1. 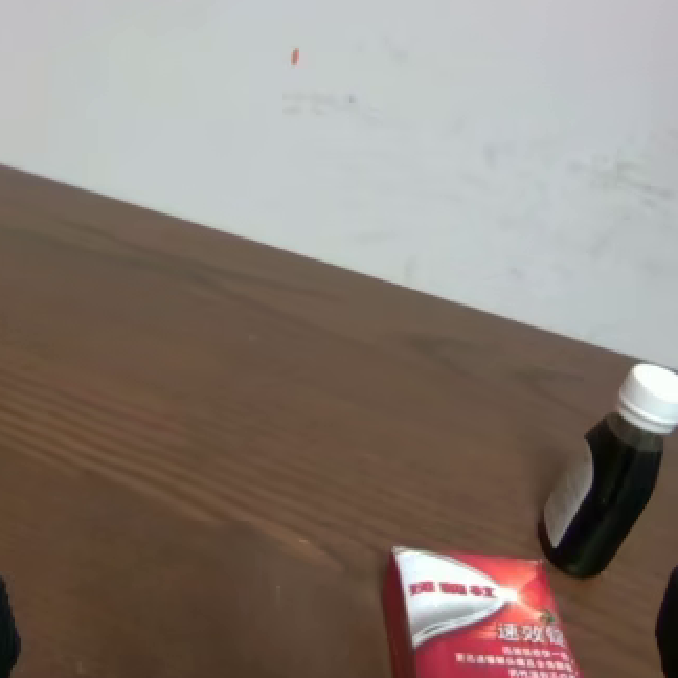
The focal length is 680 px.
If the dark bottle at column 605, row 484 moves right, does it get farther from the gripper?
yes

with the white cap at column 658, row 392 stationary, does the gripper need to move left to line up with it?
no

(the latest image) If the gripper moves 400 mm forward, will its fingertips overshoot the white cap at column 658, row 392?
yes

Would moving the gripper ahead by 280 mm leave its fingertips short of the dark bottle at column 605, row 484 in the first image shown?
no

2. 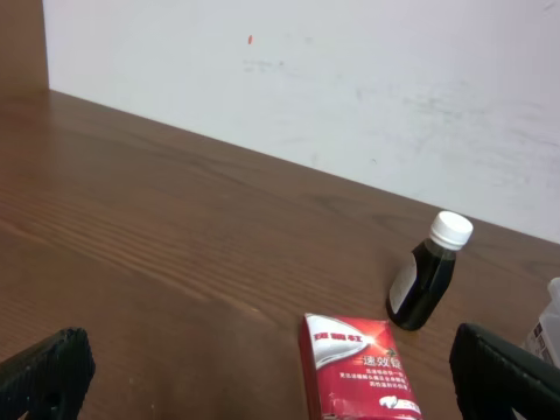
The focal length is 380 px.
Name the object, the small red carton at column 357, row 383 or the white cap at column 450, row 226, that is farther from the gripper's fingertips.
the white cap

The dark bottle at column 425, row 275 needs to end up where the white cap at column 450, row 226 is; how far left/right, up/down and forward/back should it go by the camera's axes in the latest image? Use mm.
13 mm to the right, 43 mm up and 20 mm back

